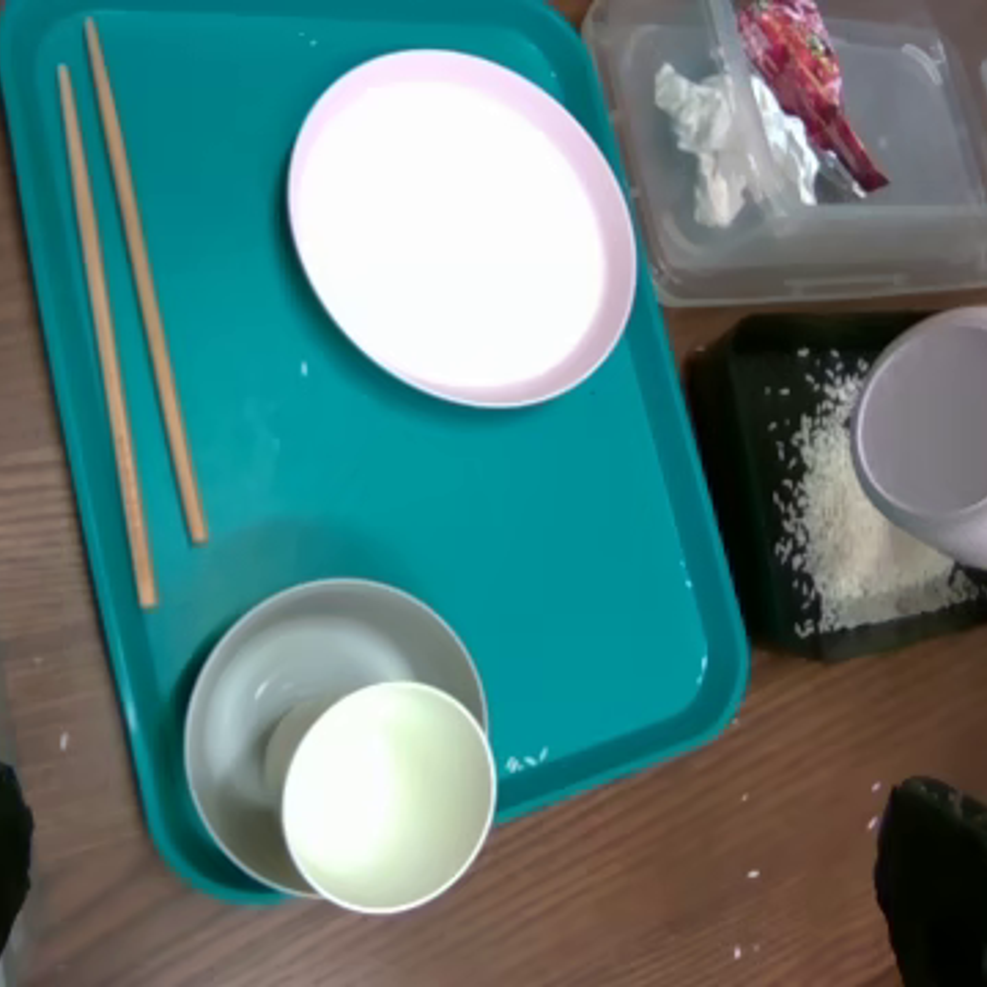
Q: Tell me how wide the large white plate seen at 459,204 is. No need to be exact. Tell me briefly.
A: Maybe 0.18 meters.
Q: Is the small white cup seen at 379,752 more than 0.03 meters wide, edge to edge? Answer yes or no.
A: yes
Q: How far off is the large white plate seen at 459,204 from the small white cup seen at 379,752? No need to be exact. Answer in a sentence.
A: I'd say 0.28 meters.
